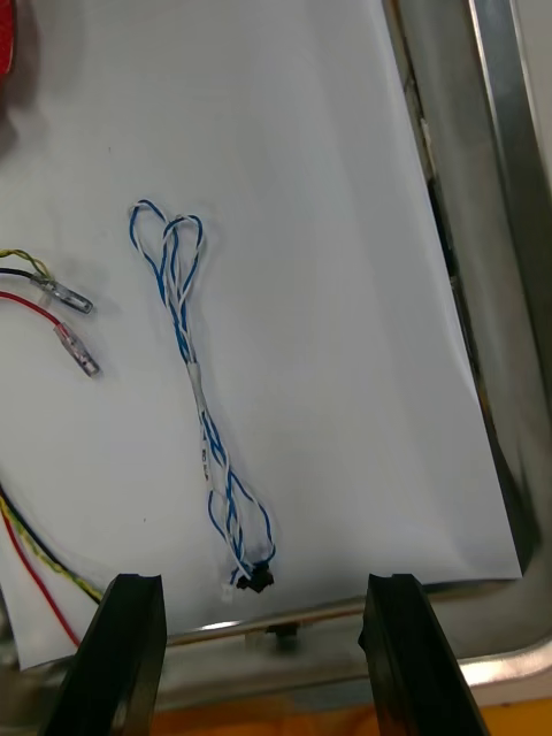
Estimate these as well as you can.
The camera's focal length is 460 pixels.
(1) Does the camera see the surface at (209, 363) at a greater distance than the surface at (27, 583)?
Solution: No
(2) Does the camera see the surface at (112, 185) at a greater distance than the surface at (207, 637)?
Solution: No
(3) Give me the range from the camera to the surface at (135, 146).
Solution: As far as I can tell, the surface at (135, 146) is 15.6 centimetres from the camera.
(4) Report the depth value at the surface at (257, 305).
Solution: The depth of the surface at (257, 305) is 16.3 centimetres.
(5) So how far is the surface at (257, 305) from the surface at (112, 185)?
Solution: The estimated distance from the surface at (112, 185) to the surface at (257, 305) is 6.6 centimetres.
(6) Can you tell how far the surface at (39, 235) is from the camera?
Solution: As far as I can tell, the surface at (39, 235) is 16.5 centimetres from the camera.
